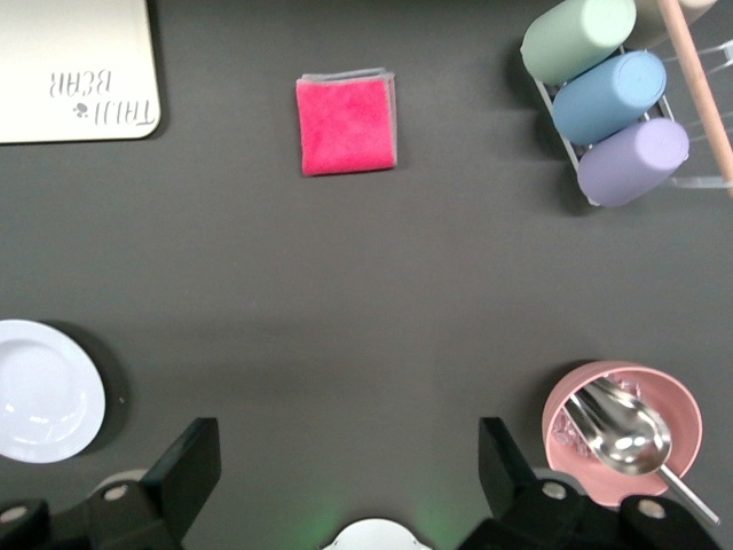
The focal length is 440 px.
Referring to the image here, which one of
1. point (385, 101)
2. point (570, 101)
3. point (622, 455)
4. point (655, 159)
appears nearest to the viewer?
point (655, 159)

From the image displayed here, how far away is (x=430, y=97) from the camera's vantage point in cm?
56.3

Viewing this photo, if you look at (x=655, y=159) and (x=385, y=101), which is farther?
(x=385, y=101)

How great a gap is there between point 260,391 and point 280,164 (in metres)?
0.328

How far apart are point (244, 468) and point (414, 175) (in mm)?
508

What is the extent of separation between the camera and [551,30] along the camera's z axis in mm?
446

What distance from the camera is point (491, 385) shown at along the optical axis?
0.645 metres

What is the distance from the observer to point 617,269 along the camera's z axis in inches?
23.80

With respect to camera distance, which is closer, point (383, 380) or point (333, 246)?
point (333, 246)

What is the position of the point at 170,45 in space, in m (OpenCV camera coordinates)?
(-0.254, -0.294, 0.557)

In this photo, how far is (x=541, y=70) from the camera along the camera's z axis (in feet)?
1.609

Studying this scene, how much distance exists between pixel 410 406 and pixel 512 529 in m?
0.584

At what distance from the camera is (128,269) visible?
2.037ft

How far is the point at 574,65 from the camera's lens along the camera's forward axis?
1.484 ft

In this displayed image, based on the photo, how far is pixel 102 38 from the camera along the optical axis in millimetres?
556

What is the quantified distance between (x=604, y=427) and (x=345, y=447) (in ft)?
1.210

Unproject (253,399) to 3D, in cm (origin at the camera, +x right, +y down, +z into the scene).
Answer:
(-17.3, 18.3, 65.8)
